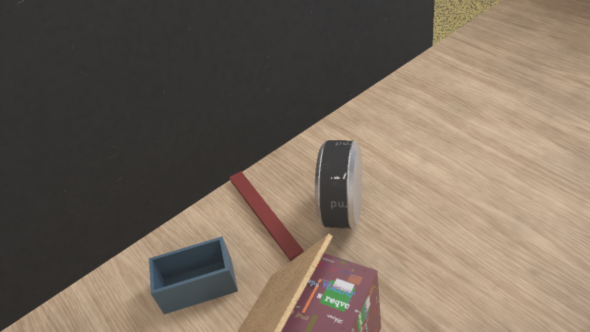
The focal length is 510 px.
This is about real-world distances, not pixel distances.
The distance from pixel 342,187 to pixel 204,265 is 0.158 meters.
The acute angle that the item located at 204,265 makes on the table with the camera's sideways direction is 15°.
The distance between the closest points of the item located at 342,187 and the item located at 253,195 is 0.030 meters.
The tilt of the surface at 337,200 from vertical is 26°.
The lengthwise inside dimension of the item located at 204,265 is 0.065 meters.
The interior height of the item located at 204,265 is 0.032 meters.
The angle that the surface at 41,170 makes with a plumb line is 0°.
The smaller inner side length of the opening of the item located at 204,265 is 0.034 meters.
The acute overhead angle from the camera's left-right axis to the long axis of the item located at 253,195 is 59°.
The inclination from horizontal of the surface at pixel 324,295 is 0°.
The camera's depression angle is 44°.
